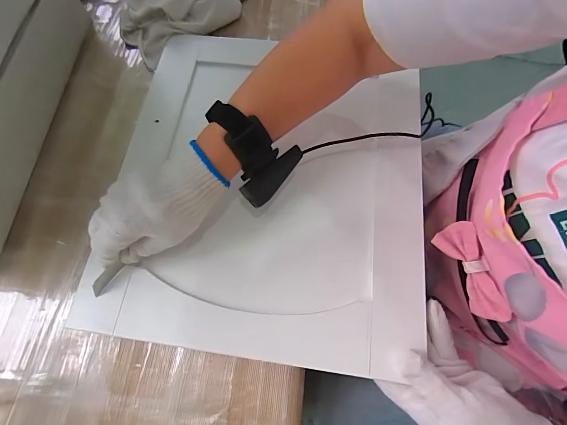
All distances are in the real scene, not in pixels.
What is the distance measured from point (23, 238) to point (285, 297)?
0.291 m

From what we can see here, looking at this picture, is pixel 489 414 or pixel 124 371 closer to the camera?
pixel 489 414

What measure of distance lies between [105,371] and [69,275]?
4.21 inches

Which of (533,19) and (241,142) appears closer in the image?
(533,19)

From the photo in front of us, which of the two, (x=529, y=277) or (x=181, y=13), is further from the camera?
(x=181, y=13)

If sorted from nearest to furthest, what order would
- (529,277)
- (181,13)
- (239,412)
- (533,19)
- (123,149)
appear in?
(533,19) < (529,277) < (239,412) < (123,149) < (181,13)

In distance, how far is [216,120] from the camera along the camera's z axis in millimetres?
297

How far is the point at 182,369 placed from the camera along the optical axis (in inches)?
11.91

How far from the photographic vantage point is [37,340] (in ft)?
1.024

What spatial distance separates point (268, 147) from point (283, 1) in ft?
1.026

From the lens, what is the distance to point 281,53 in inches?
12.04

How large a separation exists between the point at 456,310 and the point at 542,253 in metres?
0.178

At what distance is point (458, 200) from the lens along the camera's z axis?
1.322ft

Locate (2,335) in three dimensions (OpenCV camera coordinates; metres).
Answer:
(-0.279, 0.122, 0.314)

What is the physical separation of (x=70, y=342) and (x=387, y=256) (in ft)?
1.062

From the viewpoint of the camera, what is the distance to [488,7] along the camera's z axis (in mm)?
219

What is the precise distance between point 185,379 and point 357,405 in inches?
7.33

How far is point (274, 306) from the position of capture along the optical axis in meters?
0.318

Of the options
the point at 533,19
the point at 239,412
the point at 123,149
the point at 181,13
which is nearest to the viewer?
the point at 533,19

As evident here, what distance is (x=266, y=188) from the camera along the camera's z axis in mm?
326

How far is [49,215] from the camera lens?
356mm

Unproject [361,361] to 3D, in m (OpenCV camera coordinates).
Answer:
(0.069, 0.133, 0.300)

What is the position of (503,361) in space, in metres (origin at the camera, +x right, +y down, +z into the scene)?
(0.230, 0.156, 0.360)
